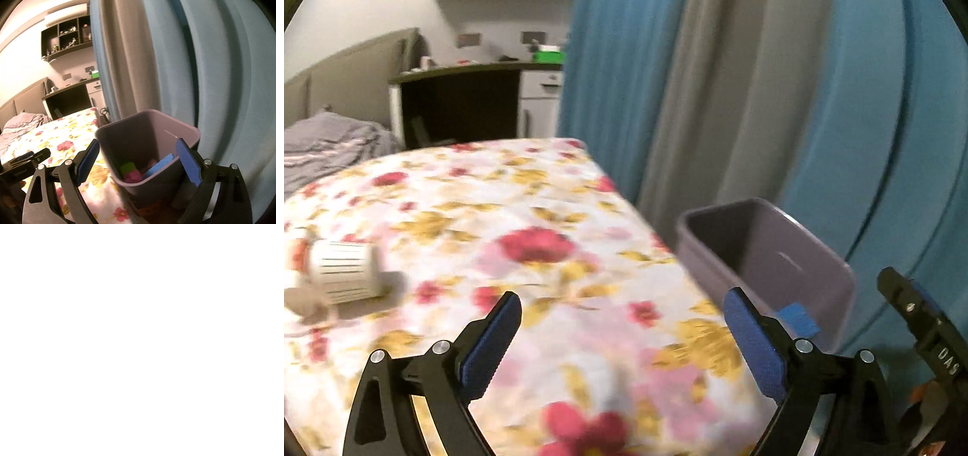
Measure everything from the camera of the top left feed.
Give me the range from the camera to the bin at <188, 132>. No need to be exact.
approx. 272 millimeters
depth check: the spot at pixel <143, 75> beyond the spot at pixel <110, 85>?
no
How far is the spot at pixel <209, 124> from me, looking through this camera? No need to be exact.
approx. 177 millimeters
